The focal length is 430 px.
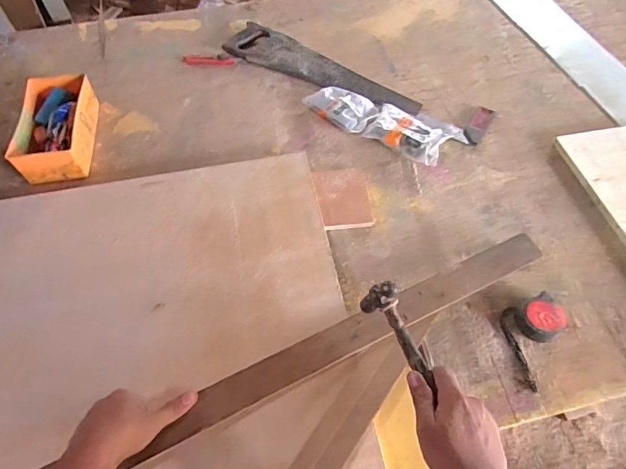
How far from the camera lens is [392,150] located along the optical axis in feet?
3.056

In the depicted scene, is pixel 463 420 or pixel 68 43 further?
pixel 68 43

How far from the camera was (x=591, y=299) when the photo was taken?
734mm

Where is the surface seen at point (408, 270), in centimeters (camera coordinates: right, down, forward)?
(17.0, 6.3, 77.1)

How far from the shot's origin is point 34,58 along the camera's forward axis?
3.728 ft

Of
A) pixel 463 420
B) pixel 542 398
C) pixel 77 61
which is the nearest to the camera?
pixel 463 420

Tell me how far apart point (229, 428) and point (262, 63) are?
86.9 centimetres

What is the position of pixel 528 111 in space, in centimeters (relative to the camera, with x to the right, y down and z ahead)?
(49.4, -28.3, 99.6)

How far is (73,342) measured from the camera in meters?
0.660

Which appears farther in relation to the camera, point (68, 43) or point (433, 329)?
point (68, 43)

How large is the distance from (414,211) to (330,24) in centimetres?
68.9

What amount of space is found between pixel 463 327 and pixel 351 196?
31.1cm

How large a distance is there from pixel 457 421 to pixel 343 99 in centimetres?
72.4

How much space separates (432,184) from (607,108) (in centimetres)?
49.2

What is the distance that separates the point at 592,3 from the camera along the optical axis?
129.6 cm

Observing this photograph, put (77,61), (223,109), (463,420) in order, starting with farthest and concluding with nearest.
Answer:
(77,61) > (223,109) > (463,420)

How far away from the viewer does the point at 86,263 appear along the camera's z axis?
0.731m

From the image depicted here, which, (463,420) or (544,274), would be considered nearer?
(463,420)

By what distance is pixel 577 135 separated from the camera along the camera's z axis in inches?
36.39

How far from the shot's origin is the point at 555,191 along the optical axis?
2.843 feet

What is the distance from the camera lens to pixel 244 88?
3.483 ft

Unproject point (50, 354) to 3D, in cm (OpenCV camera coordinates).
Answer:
(-39.2, 18.0, 64.9)

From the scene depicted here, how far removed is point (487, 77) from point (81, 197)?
3.151 ft
